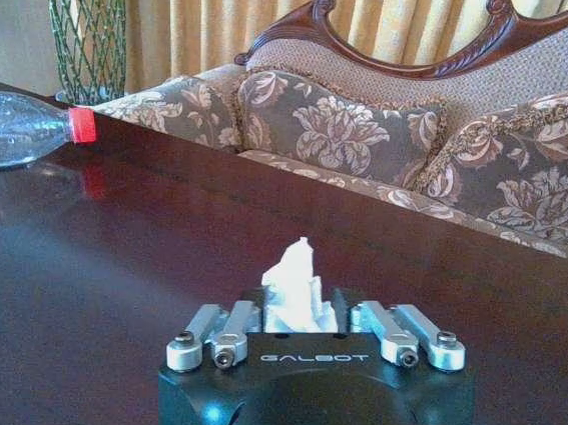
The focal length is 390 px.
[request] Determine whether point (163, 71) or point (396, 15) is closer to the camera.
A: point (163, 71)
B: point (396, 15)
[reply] B
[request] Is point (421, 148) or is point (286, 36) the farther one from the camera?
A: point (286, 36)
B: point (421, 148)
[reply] A
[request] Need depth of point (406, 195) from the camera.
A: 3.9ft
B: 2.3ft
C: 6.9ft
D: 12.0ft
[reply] A
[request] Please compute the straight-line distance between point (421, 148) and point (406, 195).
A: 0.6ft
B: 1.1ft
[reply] A
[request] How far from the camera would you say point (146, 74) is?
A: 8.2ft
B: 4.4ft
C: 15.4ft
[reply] A
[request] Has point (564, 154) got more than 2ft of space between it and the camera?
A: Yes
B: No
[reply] A
